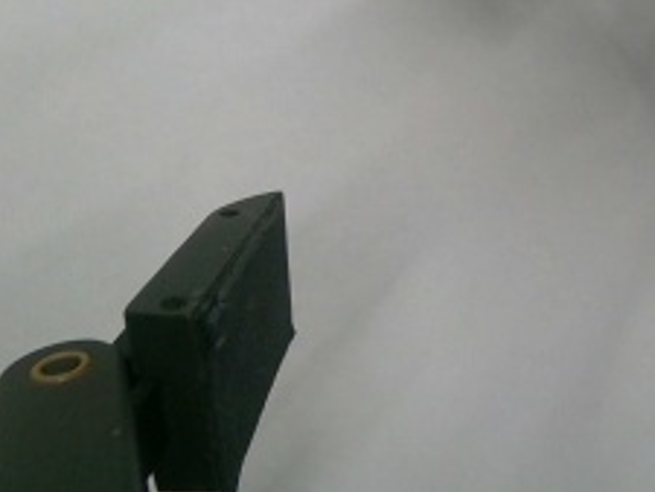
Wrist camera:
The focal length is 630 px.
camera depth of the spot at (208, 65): 19.3 cm.
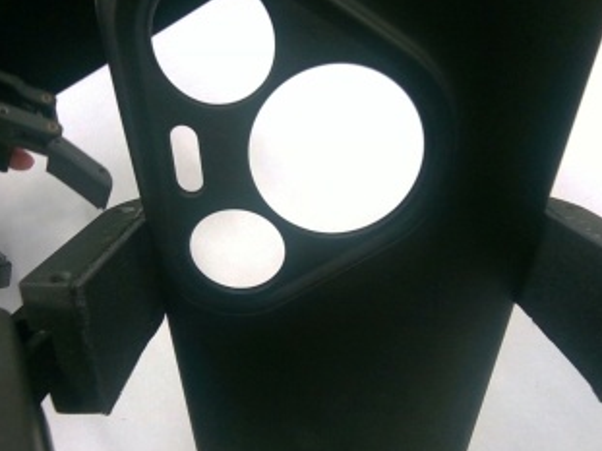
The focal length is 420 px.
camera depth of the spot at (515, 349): 19.4 cm.
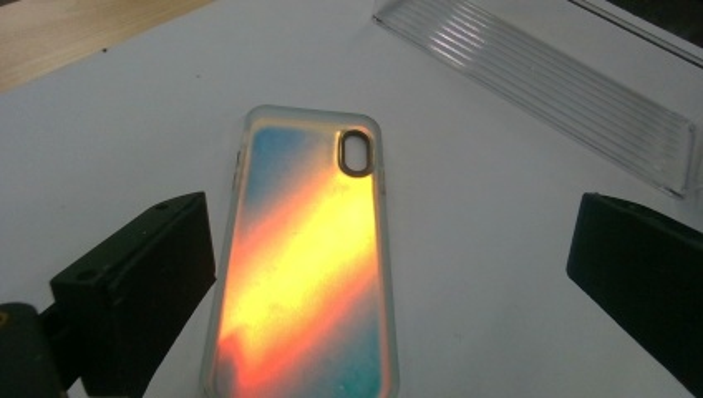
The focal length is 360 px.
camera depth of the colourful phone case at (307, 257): 16.8 cm.
